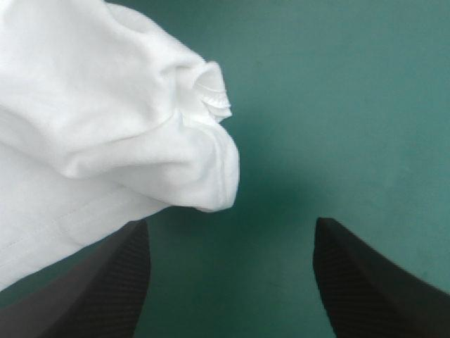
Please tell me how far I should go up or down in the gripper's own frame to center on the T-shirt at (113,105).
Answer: up: 41 mm
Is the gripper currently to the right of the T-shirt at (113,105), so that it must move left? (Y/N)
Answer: Y
